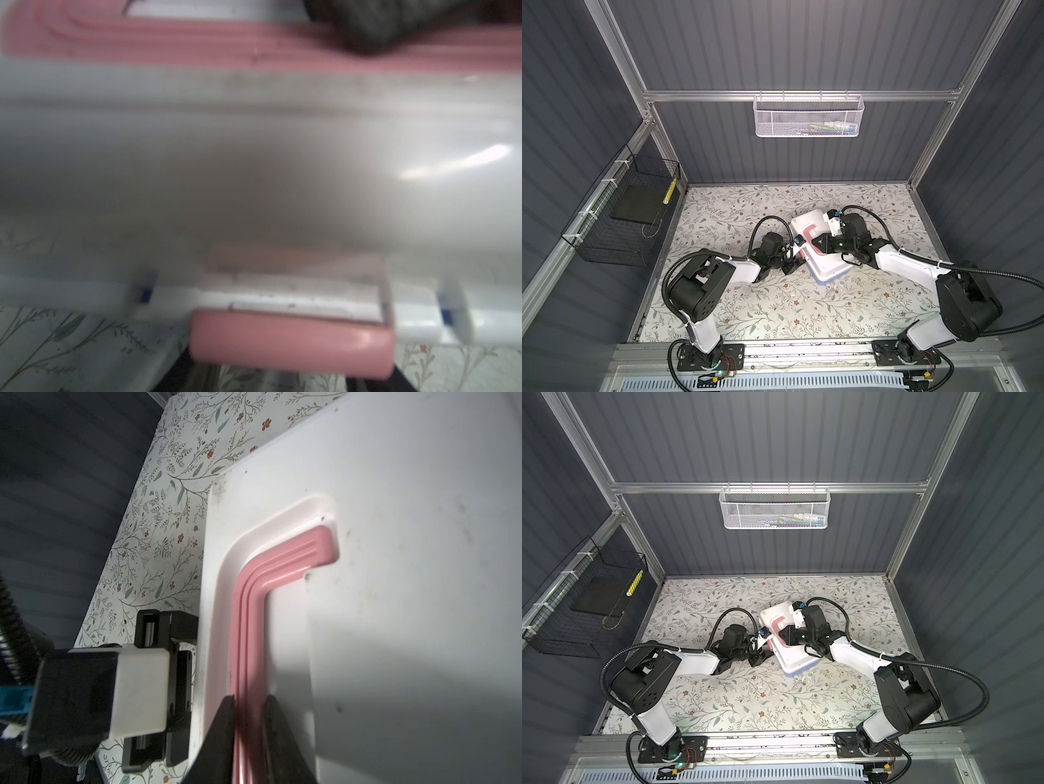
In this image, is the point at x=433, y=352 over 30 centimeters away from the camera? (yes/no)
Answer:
no
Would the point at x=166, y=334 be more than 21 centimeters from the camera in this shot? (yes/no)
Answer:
no
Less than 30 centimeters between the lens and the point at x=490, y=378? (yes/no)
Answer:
yes
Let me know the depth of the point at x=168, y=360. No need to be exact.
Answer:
13 centimeters
